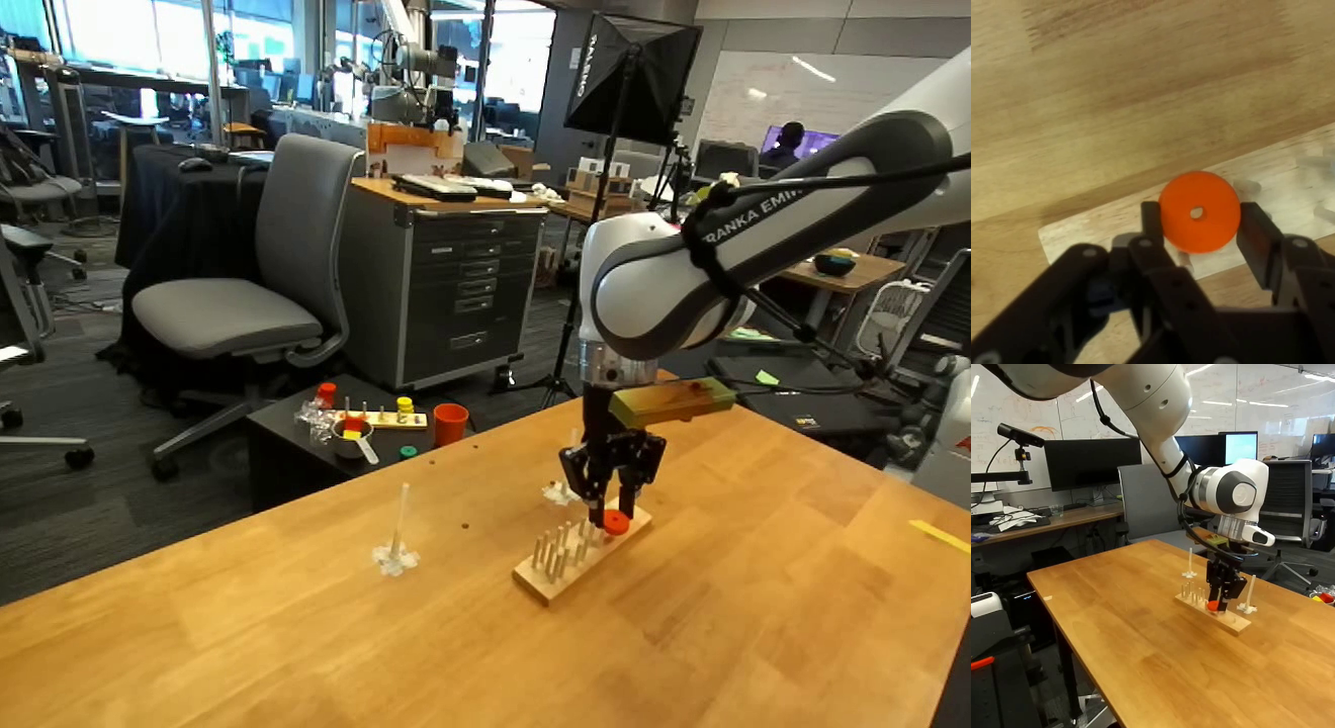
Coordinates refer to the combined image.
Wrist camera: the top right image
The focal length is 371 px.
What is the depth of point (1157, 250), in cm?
12.2
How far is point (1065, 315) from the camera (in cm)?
9.6
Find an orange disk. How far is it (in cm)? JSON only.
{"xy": [1211, 215], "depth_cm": 15.7}
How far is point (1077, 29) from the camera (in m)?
0.197
